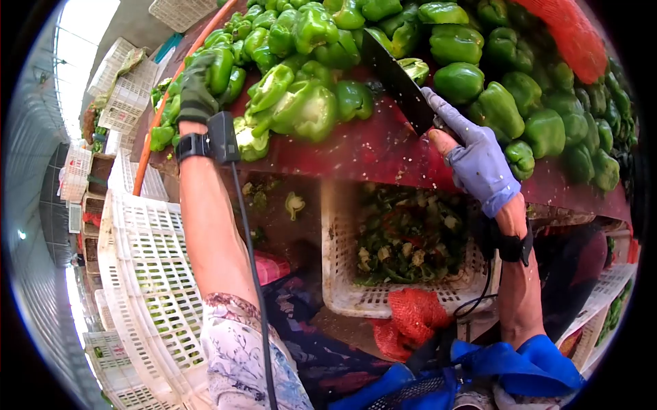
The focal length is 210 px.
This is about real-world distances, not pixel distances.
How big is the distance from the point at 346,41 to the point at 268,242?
2.259 feet

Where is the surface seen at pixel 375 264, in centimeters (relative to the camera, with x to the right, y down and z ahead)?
(13.6, 20.2, 55.6)

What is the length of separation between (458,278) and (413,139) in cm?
41.7

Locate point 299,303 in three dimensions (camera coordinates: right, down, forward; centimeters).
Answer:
(-5.9, 23.8, 40.3)

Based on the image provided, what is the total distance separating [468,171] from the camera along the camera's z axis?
0.179 m

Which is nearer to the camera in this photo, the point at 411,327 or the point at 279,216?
the point at 411,327

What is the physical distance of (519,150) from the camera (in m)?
0.203

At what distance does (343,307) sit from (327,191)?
0.234 m

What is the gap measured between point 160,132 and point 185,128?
37.0 centimetres

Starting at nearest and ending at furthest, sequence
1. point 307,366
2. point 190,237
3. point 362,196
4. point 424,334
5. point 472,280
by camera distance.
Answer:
1. point 190,237
2. point 424,334
3. point 307,366
4. point 472,280
5. point 362,196

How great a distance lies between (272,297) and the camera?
0.396 meters

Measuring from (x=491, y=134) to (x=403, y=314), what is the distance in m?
0.307

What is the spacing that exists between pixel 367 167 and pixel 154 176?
1417mm

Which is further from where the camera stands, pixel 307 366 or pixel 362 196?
pixel 362 196

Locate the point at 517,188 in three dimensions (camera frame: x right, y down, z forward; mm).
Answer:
(197, -3, 150)

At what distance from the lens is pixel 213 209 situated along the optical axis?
0.214 m

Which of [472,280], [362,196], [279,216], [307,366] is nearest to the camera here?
[307,366]

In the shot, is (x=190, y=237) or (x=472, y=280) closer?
(x=190, y=237)

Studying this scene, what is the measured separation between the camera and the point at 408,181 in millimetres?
298

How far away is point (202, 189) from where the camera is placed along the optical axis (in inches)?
8.54

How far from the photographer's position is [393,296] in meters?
0.338

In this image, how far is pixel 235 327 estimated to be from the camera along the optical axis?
140mm

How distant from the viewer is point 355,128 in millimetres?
333
